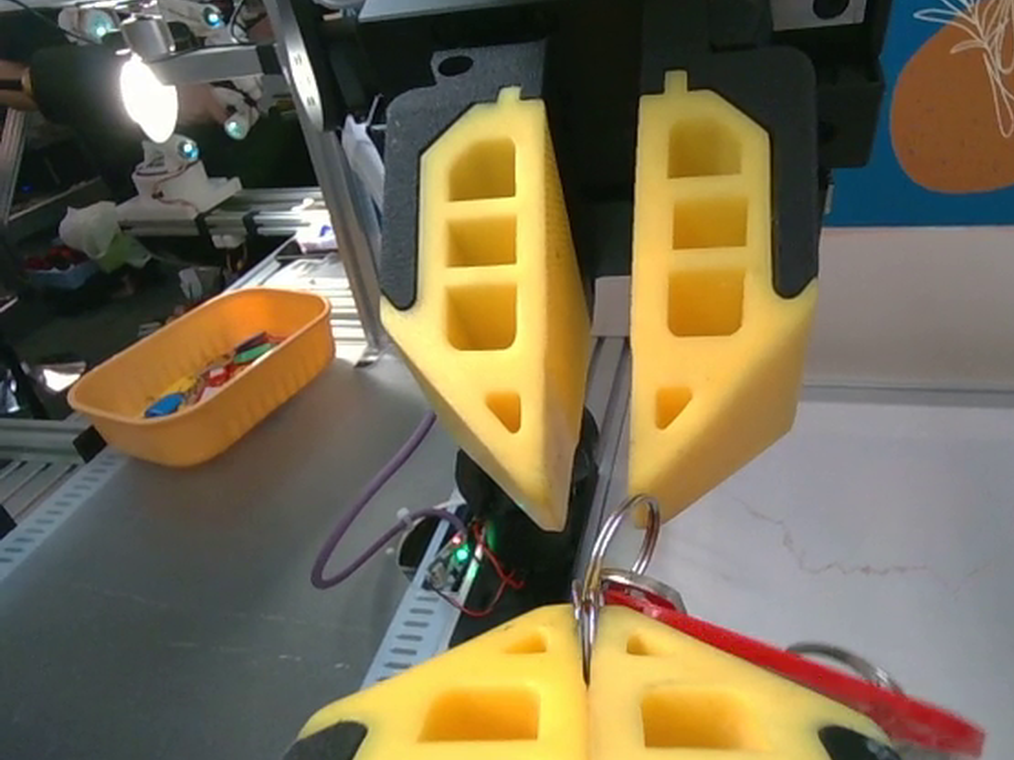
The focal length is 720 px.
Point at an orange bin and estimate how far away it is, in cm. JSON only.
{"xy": [128, 382], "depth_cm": 71.5}
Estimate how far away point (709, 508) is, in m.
0.562
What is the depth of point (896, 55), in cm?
57.9
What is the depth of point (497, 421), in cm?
10.1
